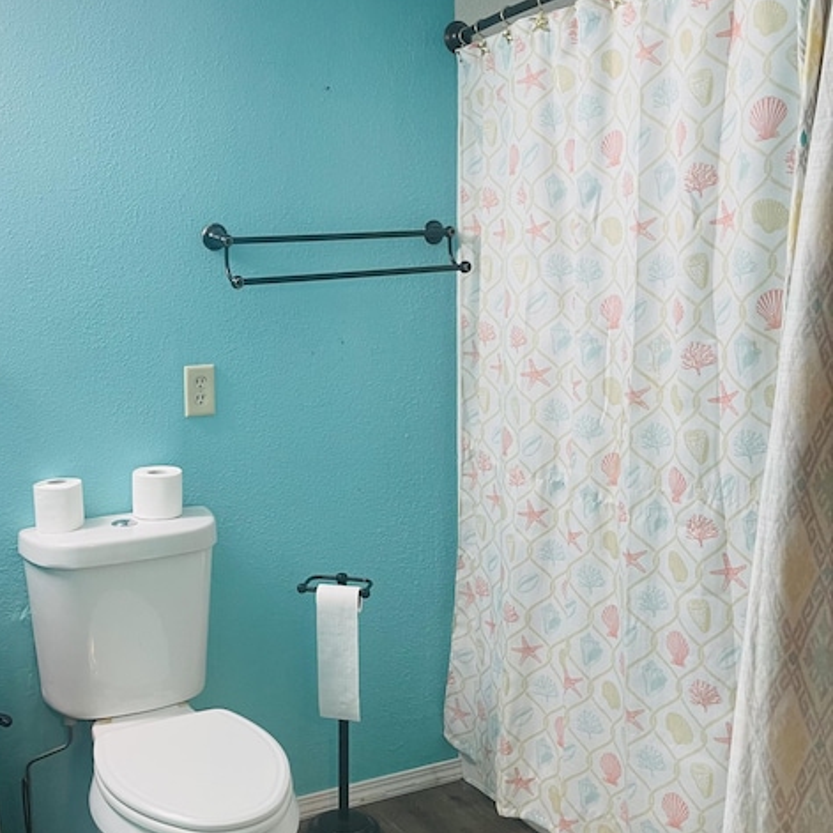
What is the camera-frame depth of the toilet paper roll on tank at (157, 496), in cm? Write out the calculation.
Opposite edges: (156, 465), (156, 521)
Real size parallel to the image plane ≈ 11.9 cm
Size in the image = 521 - 465 = 56 px
Focal length ≈ 1090 px
Depth = focal length * real size / size in the image = 1090 * 11.9 / 56 = 231.6 cm
